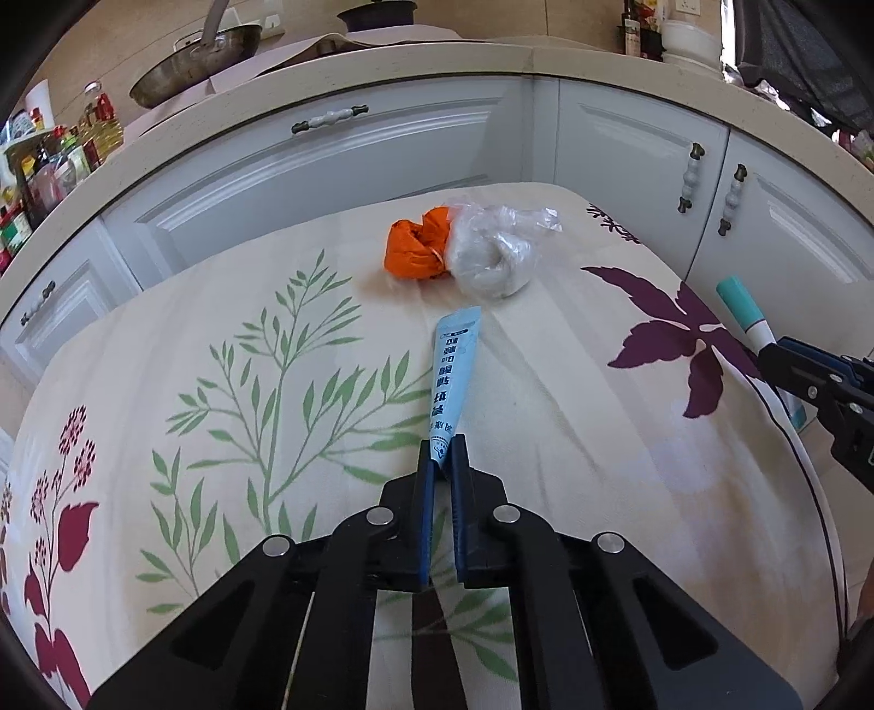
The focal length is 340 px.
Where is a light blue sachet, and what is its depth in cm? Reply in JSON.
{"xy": [454, 377], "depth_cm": 13.4}
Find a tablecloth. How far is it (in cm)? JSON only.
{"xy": [219, 383], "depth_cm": 16.2}
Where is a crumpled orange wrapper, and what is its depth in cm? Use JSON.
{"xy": [415, 249], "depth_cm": 17.4}
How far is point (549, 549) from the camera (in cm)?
6.3
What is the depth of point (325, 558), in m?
0.060
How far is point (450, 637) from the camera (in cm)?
8.3
